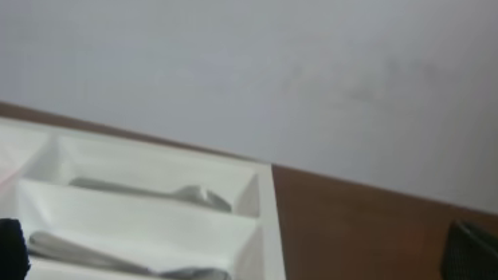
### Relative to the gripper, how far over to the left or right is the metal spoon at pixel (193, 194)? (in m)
0.045 m to the left.

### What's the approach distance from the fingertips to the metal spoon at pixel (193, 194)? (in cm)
34.2 cm.

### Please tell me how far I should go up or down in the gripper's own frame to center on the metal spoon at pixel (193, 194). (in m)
0.266 m down.

